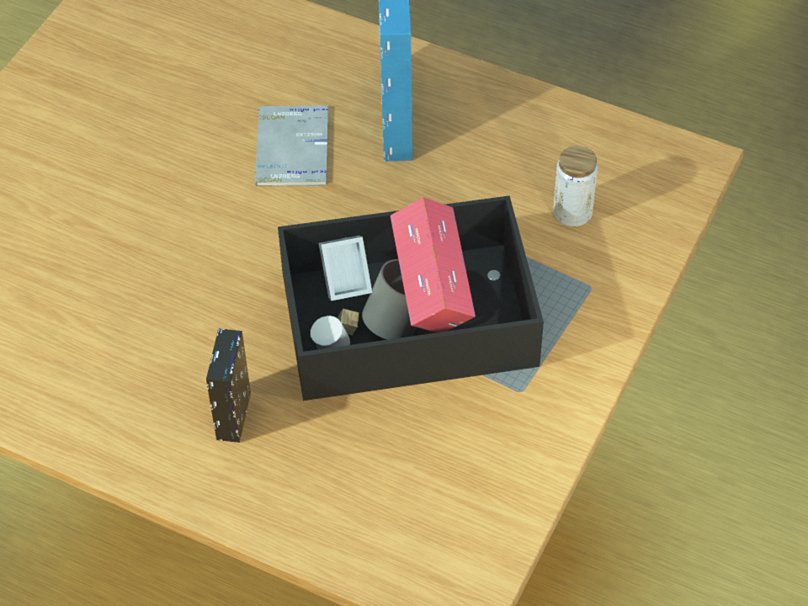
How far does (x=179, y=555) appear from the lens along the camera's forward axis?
3.340 m

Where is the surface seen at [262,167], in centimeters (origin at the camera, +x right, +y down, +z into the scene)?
(-24.5, -23.4, 309.2)

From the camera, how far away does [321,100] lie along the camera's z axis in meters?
3.203

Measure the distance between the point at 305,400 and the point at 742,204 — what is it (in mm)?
1412

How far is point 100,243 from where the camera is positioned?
9.868 ft

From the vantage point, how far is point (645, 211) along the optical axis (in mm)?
3038

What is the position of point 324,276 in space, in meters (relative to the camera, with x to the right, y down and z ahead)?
(-0.132, -0.044, 2.956)

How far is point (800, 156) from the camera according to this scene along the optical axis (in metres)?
3.928

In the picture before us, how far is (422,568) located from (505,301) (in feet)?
1.669

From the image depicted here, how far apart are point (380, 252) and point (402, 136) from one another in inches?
9.17

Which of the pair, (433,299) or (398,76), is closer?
(433,299)

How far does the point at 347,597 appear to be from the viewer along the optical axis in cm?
260.1

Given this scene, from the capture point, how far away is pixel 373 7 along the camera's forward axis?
13.867 ft

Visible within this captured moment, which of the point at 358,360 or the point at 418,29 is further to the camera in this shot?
the point at 418,29

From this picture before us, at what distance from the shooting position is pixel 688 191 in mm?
3065

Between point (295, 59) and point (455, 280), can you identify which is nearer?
point (455, 280)

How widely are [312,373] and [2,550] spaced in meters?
0.924
